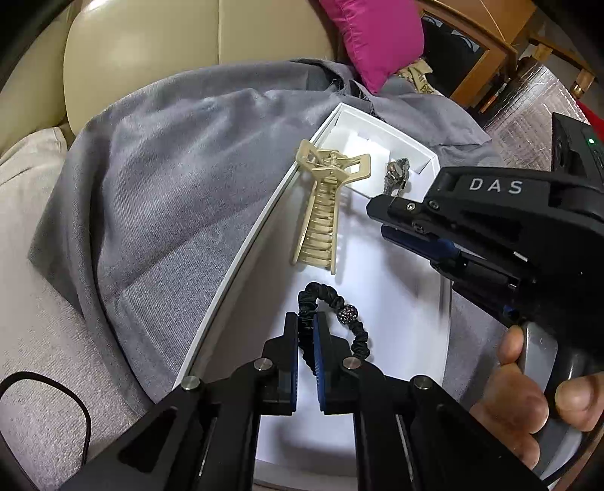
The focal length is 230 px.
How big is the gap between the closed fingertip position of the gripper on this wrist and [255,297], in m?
0.032

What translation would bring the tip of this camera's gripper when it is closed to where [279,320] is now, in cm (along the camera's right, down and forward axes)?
(-1.3, 0.2, 0.7)

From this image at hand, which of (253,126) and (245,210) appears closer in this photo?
(245,210)

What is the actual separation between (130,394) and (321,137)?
261 millimetres

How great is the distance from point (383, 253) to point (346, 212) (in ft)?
0.149

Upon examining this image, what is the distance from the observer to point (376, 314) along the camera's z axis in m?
0.155

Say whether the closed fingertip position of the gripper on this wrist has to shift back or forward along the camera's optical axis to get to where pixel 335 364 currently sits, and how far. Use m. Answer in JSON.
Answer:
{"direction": "back", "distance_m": 0.053}

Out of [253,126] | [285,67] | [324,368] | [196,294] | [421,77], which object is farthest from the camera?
[421,77]

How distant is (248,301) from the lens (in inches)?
5.39

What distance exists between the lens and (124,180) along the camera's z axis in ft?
0.495

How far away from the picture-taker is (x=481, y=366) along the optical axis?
0.538ft

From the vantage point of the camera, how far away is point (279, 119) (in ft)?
0.792

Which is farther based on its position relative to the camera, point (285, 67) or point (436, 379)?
point (285, 67)

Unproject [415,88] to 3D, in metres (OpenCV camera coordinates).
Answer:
(0.240, -0.360, 0.347)

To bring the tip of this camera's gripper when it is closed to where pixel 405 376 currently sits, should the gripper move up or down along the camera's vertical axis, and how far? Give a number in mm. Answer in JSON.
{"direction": "down", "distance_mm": 45}

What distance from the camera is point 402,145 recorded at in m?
0.238

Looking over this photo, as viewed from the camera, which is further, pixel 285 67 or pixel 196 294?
pixel 285 67

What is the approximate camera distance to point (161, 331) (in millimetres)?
126

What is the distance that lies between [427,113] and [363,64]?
0.597 feet

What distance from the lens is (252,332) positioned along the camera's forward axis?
130 mm

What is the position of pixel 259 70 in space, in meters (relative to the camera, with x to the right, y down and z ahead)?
(-0.057, -0.257, 0.234)

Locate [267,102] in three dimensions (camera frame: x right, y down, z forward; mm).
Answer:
(-42, -195, 240)

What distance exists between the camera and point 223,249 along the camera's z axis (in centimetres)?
15.3

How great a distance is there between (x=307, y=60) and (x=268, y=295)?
360 millimetres

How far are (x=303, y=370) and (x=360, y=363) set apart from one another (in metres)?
0.062

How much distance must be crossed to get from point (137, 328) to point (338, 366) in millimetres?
134

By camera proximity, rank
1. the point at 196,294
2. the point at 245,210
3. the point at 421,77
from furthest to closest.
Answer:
the point at 421,77 → the point at 245,210 → the point at 196,294
